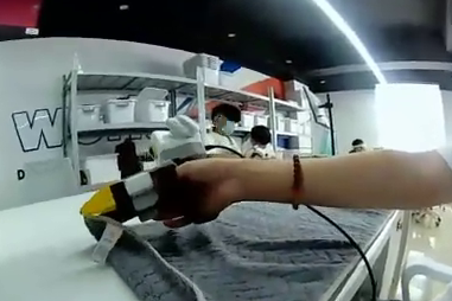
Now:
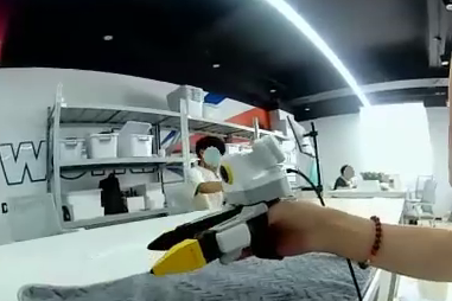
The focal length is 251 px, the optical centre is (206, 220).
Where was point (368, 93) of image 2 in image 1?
[384, 70]
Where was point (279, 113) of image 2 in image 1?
[294, 84]
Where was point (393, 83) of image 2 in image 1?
[410, 63]
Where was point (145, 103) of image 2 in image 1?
[162, 70]
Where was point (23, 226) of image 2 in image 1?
[39, 191]
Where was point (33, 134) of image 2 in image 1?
[49, 102]
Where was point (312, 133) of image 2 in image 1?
[327, 104]
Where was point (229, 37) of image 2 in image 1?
[246, 8]
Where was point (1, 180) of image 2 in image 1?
[17, 147]
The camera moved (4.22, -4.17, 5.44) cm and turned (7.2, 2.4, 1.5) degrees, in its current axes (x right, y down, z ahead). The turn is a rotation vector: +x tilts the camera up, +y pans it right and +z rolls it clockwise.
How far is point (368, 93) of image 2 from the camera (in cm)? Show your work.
In image 1: (384, 70)
Lens distortion: too large to triangulate
Estimated depth ≈ 400.6 cm
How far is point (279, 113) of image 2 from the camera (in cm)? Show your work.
In image 1: (294, 84)
Lens distortion: too large to triangulate
Estimated depth ≈ 497.2 cm
